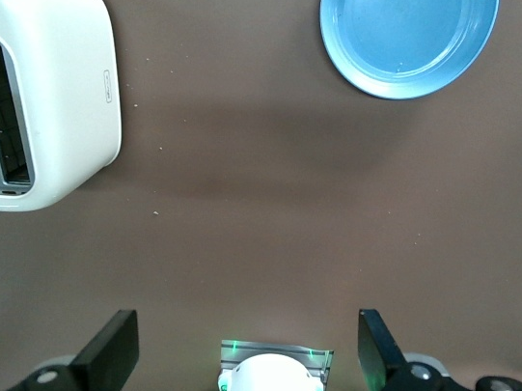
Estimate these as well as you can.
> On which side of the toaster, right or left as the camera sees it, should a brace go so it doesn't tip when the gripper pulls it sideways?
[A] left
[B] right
[B]
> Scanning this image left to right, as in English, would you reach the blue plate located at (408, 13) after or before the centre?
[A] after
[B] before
[A]
